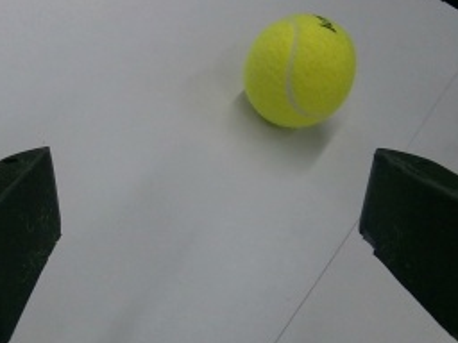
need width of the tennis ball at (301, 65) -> 6.3 centimeters.
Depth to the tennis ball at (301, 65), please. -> 21.0 centimeters.
